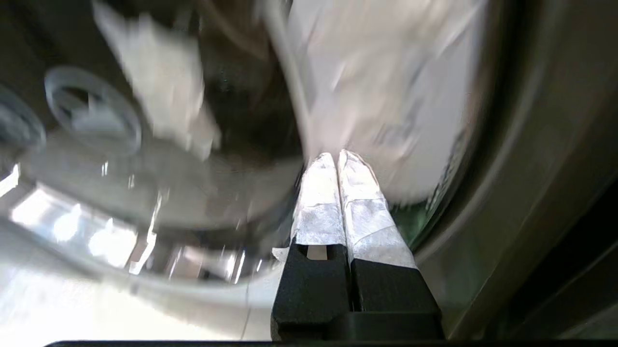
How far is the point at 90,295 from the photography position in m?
0.754

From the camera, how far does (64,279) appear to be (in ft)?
2.606

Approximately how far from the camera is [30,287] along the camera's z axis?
0.791 metres

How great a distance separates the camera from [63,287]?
0.780m

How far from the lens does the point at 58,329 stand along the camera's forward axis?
0.708 meters

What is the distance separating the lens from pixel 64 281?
2.600ft

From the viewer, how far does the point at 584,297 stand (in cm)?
21.0

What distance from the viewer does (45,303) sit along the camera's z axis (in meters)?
0.759

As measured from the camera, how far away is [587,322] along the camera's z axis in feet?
0.703
